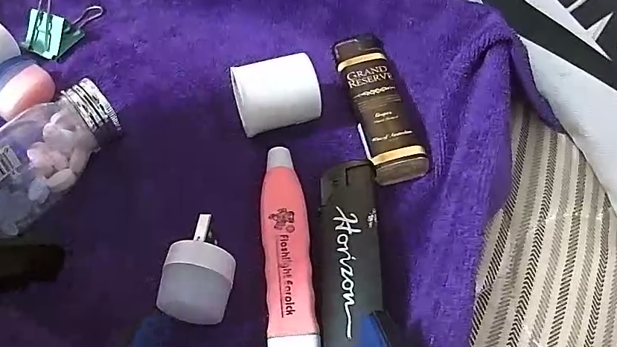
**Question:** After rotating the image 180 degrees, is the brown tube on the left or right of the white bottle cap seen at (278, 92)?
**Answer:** left

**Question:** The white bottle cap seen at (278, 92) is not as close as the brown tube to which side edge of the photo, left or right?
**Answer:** right

